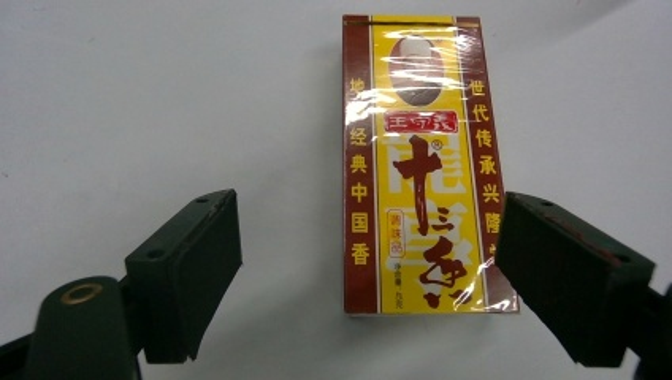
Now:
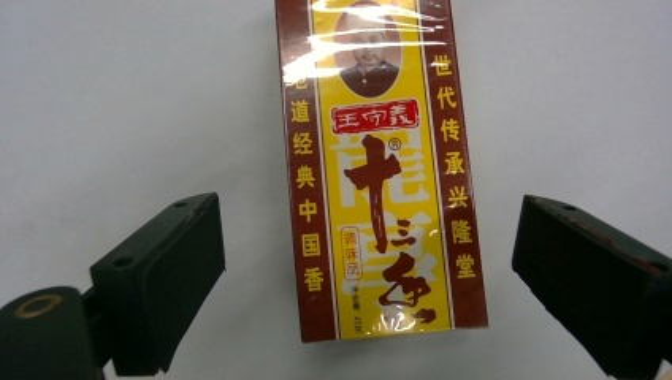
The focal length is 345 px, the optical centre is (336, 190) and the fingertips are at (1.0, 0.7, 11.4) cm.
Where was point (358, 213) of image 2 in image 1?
[404, 198]
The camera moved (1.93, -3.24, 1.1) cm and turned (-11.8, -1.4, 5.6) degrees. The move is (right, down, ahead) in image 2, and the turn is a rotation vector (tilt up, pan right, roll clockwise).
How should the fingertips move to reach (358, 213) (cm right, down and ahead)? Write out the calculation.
In image 1: (404, 198)
Lens distortion: small
Without the rotation = (404, 198) rotated by (11.8, 1.4, -5.6) degrees = (411, 119)
Shift in y = 119 - 213 = -94 px
Pixels from centre = 119 - 190 = -71 px
Depth = (focal length · move down - pixels from centre · move ahead) / shift = (345 · (-3.24) - (-71) · 1.1) / (-94) = (-1117.8 - (-78.1)) / (-94) = -1039.7 / (-94) = 11.1 cm
Right of the camera = (x - centre x) · depth / focal length = (358 - 336) · 11.1 / 345 = 0.7 cm
Down from the camera = (y - centre y) · depth / focal length = (213 - 190) · 11.1 / 345 = 0.7 cm
From the fingertips = (right, down, depth) - fingertips = (0.7, 0.7, 11.1) - (1.0, 0.7, 11.4) = (-0.3, 0.0, -0.3) cm
Between the fingers? yes
